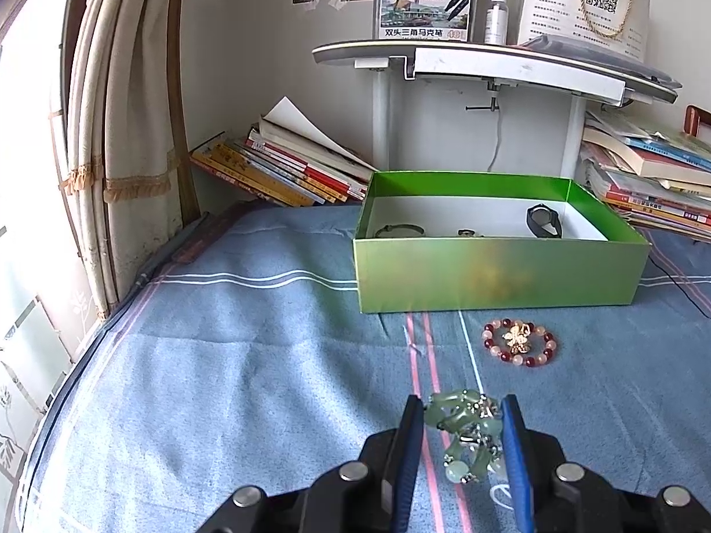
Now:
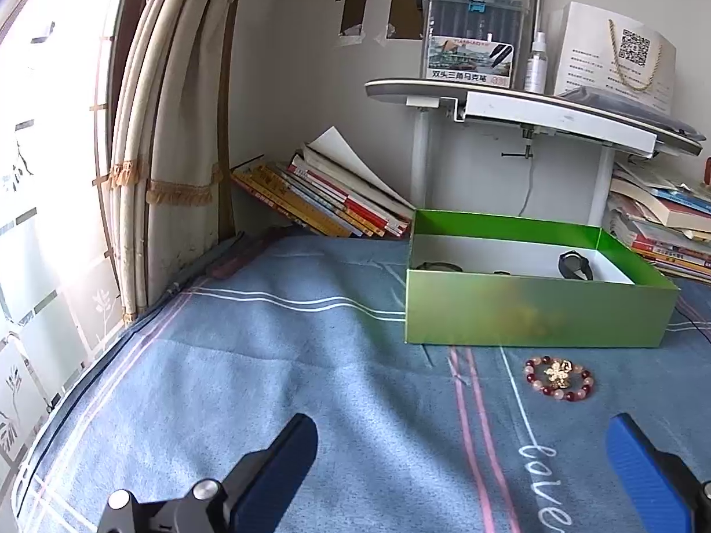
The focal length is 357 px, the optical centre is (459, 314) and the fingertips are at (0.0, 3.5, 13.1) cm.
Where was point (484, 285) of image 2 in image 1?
[440, 249]
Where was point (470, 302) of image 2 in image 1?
[426, 267]
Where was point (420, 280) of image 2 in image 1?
[371, 249]
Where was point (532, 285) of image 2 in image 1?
[492, 246]
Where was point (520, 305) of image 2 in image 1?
[479, 266]
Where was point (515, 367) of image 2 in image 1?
[474, 332]
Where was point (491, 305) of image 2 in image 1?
[448, 268]
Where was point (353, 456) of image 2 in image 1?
[307, 436]
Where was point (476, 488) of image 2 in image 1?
[424, 467]
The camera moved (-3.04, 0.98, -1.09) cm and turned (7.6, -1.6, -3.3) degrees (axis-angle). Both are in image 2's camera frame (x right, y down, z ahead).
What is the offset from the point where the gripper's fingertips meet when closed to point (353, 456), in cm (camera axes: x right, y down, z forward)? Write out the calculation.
In image 1: (307, 436)
Lens distortion: too large to triangulate
Depth ≈ 20.8 cm
Right of the camera ≈ -6.8 cm
Down from the camera ≈ 9.1 cm
From the fingertips = (right, down, depth) - fingertips = (-6.8, 9.1, 20.8) - (0.0, 3.5, 13.1) = (-6.8, 5.6, 7.7) cm
Between the fingers? no
